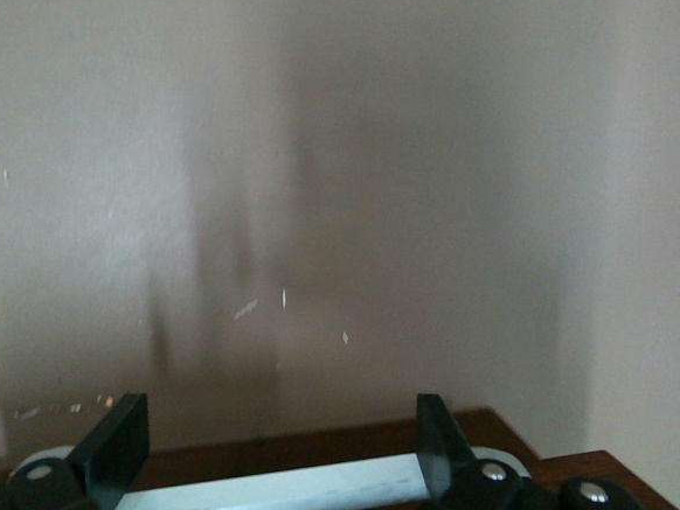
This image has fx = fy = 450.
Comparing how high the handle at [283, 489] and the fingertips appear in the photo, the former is lower.
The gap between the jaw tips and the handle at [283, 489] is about 0.027 metres.
